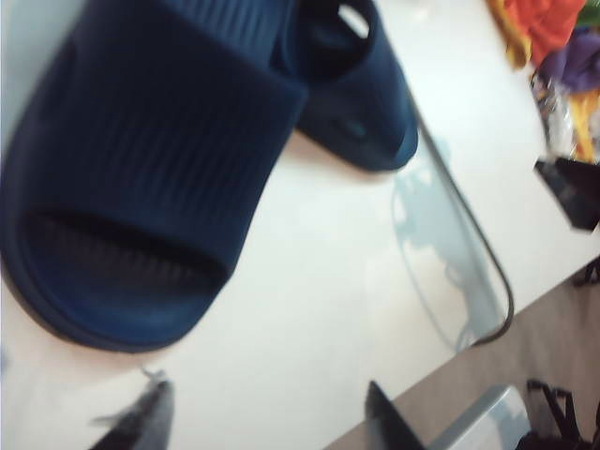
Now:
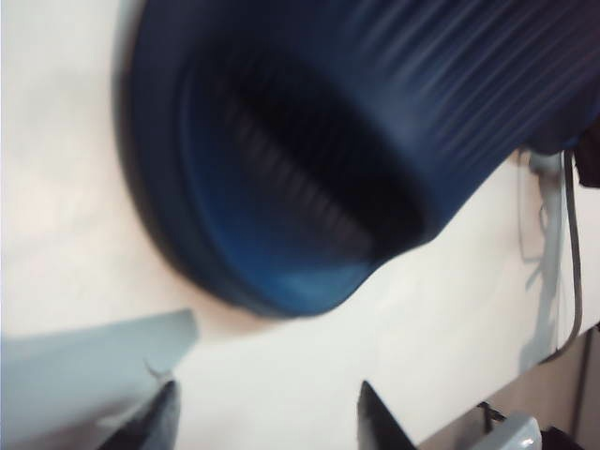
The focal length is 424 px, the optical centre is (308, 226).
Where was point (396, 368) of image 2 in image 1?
[290, 379]
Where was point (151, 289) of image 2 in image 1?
[41, 374]
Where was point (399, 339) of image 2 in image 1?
[286, 356]
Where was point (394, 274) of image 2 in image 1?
[262, 308]
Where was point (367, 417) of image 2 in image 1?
on the gripper
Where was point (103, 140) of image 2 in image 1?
out of view
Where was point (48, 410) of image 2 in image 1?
out of view
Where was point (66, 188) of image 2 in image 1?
out of view
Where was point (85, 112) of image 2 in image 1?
out of view
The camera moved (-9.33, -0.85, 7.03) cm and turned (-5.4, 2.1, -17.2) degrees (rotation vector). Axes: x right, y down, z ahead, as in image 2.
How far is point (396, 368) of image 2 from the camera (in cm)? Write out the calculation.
Match in image 1: (290, 379)
Lens distortion: small
Without the rotation = (290, 379) rotated by (5.4, -2.1, 17.2) degrees = (238, 322)
Shift in x = 238 - 396 = -158 px
Pixels from centre = 238 - 308 = -70 px
Depth = (focal length * move right - pixels from centre * move ahead) / shift = (424 * (-9.33) - (-70) * 7.03) / (-158) = (-3955.92 - (-492.1)) / (-158) = -3463.82 / (-158) = 21.9 cm
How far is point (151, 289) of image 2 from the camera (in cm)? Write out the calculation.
Match in image 1: (41, 374)
Lens distortion: small
Without the rotation = (41, 374) rotated by (5.4, -2.1, 17.2) degrees = (-2, 247)
Shift in x = -2 - 151 = -153 px
Pixels from centre = -2 - 308 = -310 px
Depth = (focal length * move right - pixels from centre * move ahead) / shift = (424 * (-9.33) - (-310) * 7.03) / (-153) = (-3955.92 - (-2179.3)) / (-153) = -1776.62 / (-153) = 11.6 cm
